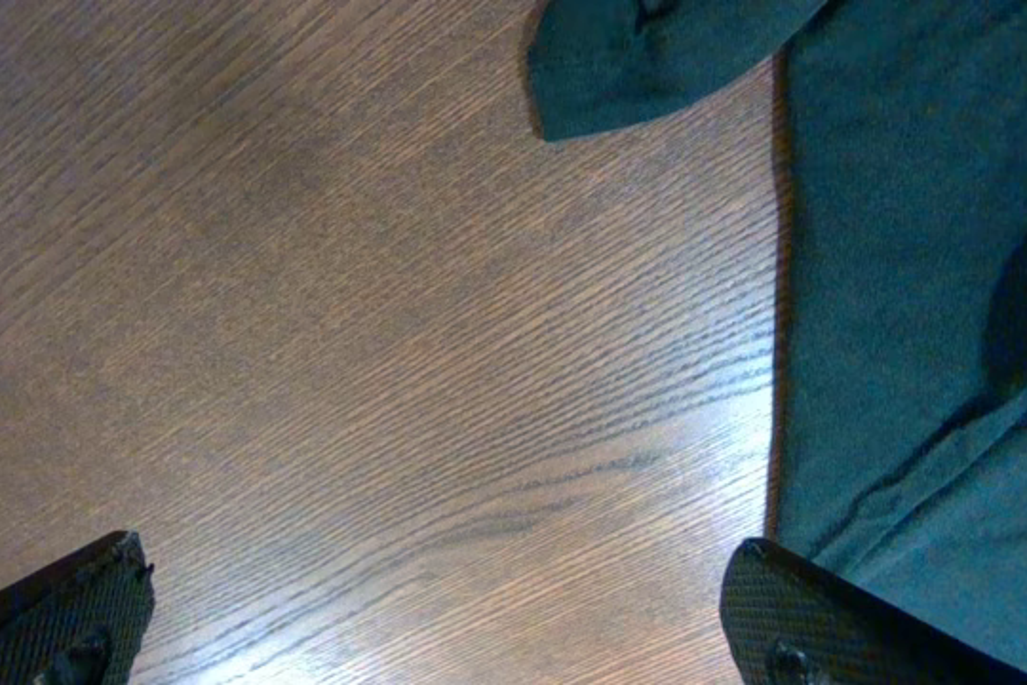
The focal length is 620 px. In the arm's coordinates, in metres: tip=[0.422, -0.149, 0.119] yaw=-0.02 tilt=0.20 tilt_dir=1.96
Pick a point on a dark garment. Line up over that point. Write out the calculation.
Dark garment: pixel (917, 417)
Where the gripper would land: (467, 354)
Offset right in the image ~ 0.152 m
Offset up in the image ~ -0.018 m
Image right, in the arm's axes = (cos(yaw), sin(yaw)) = (cos(-0.02), sin(-0.02)) = (1.000, -0.020)
Image up, in the arm's axes = (-sin(yaw), cos(yaw)) = (0.020, 1.000)
Move = offset right * image right + offset up * image up = 0.152 * (1.000, -0.020) + (-0.018) * (0.020, 1.000) = (0.152, -0.021) m
Goal = tip + move = (0.422, -0.149) + (0.152, -0.021) = (0.574, -0.170) m
Distance to move = sqrt(0.152**2 + (-0.021)**2) = 0.153 m
Lined up before the move (within 0.02 m)? 0.153 >= 0.02, so no
